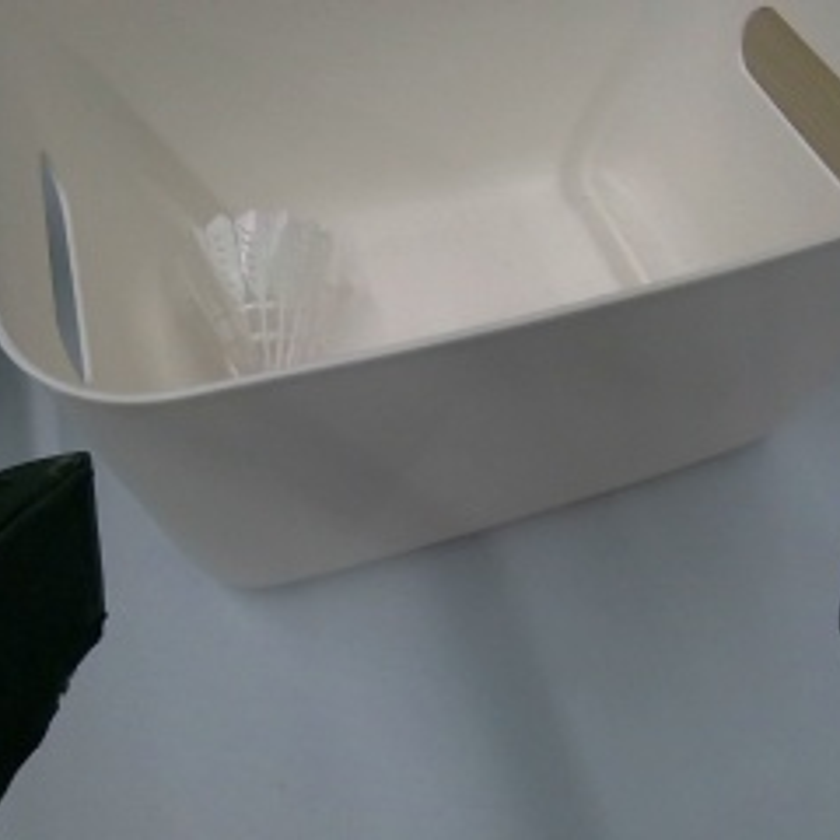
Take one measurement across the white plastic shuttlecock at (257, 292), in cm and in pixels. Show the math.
True span ≈ 5.5 cm
Edge pixels: (197, 292), (327, 292)
Span in the image = 327 - 197 = 130 px
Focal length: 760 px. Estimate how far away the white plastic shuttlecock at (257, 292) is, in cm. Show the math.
Depth = focal length * true span / span in the image = 760 * 5.5 / 130 = 32.2 cm
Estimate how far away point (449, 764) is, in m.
0.248
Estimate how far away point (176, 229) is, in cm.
32.3
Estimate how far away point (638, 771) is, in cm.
24.7
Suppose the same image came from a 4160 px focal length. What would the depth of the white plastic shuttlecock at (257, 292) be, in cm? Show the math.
Depth = focal length * true span / span in the image = 4160 * 5.5 / 130 = 176.0 cm
